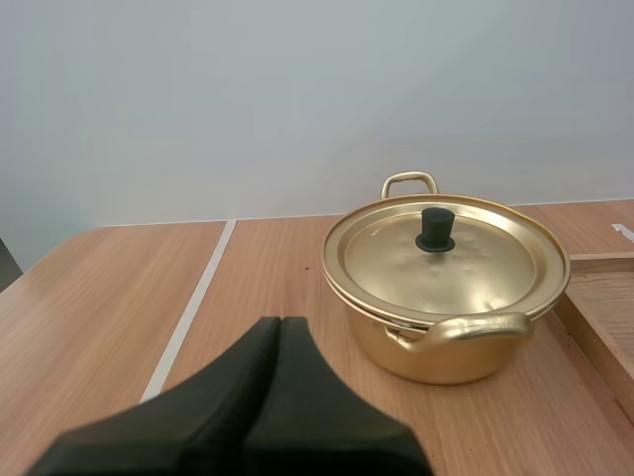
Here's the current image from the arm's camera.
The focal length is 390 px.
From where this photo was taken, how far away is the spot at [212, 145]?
45.8cm
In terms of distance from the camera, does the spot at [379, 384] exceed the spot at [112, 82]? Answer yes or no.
no
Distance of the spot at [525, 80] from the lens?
40.9cm
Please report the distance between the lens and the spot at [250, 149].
45.9cm
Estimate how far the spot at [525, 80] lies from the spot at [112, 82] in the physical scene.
45.1cm
